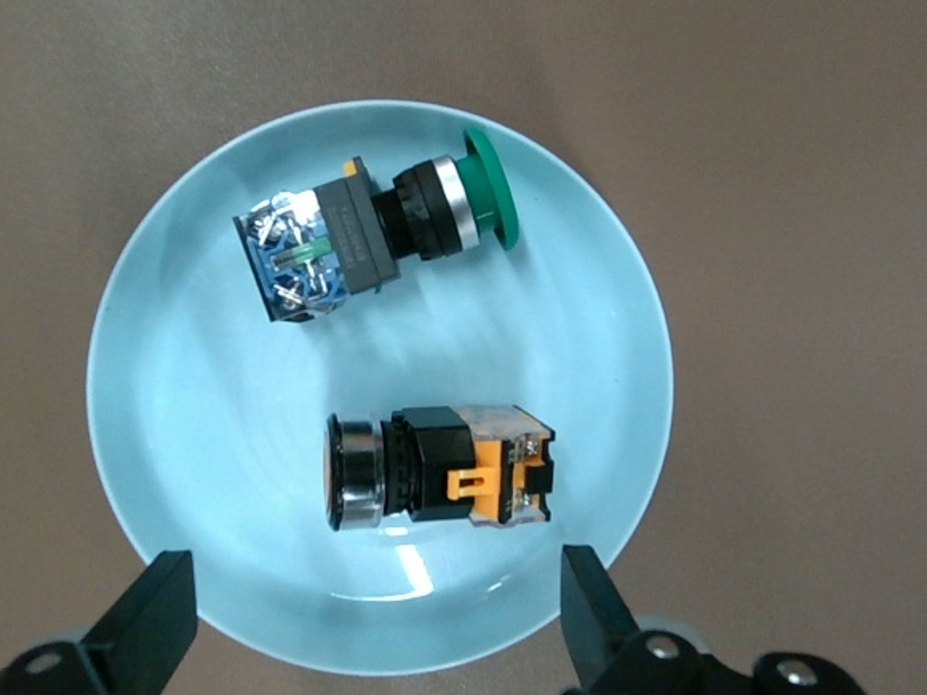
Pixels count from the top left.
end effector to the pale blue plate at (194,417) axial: 4.7 cm.
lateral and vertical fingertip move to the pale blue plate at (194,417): 6.6 cm left, then 2.7 cm up.
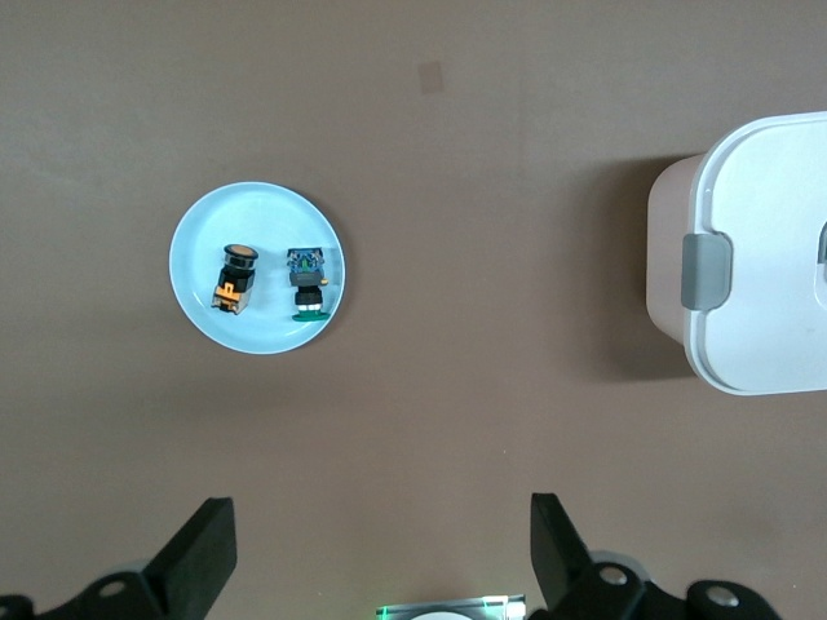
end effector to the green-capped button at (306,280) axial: 36.7 cm.
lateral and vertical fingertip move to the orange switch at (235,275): 17.7 cm left, then 7.2 cm up.
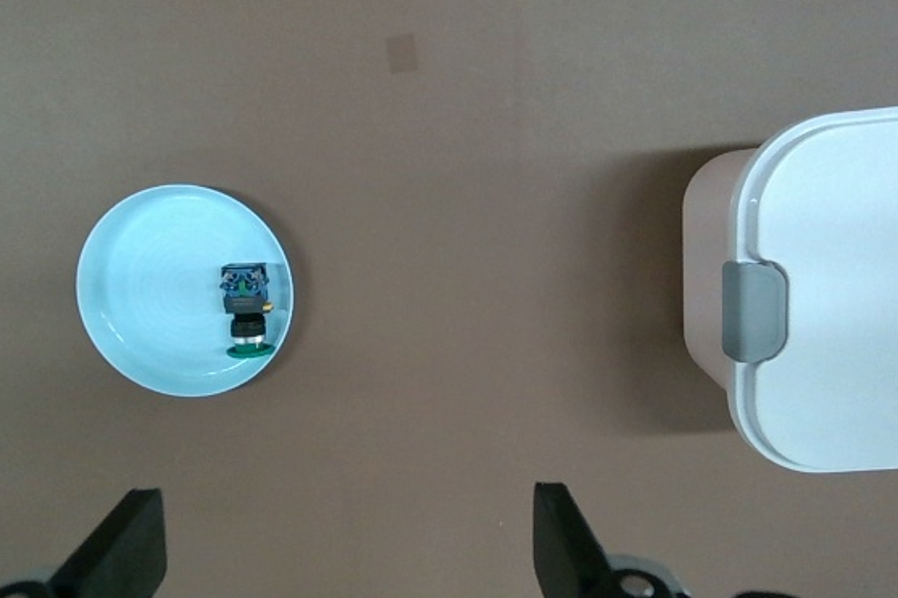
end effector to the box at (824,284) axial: 22.4 cm.
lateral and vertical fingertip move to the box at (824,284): 27.9 cm right, then 2.7 cm up.
